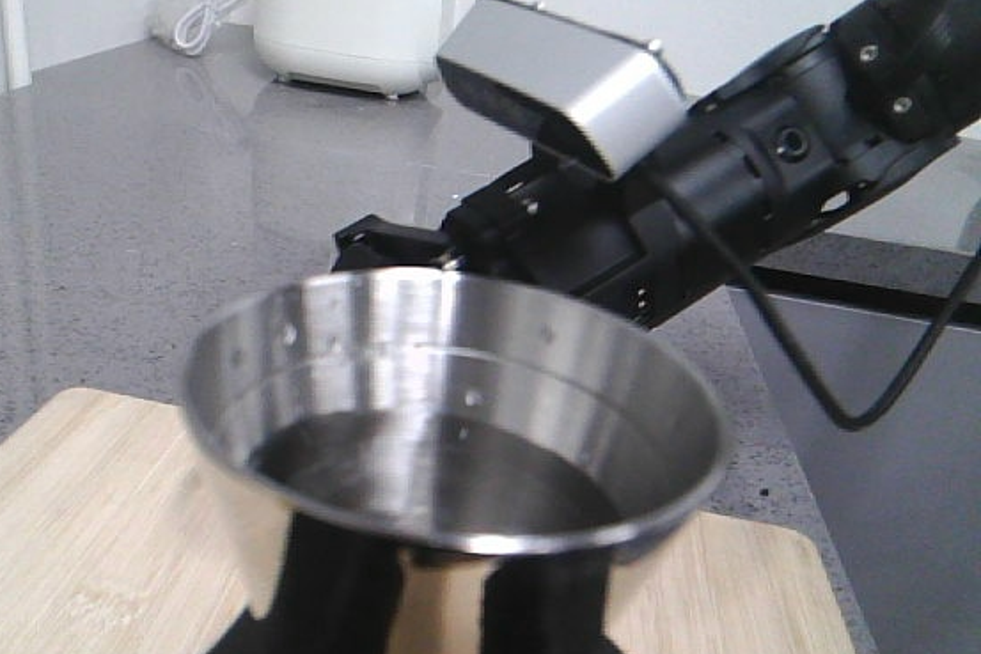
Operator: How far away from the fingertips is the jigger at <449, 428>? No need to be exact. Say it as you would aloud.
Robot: three centimetres
